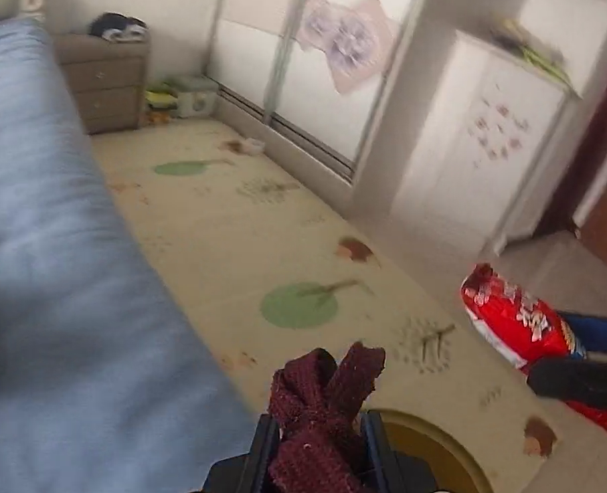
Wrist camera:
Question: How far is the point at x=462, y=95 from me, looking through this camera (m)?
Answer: 1.227

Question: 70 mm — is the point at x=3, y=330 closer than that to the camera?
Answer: no

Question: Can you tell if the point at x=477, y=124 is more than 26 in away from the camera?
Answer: yes

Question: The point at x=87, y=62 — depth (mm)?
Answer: 1350

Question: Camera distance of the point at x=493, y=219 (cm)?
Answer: 139.0

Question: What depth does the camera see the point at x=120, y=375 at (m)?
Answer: 0.167

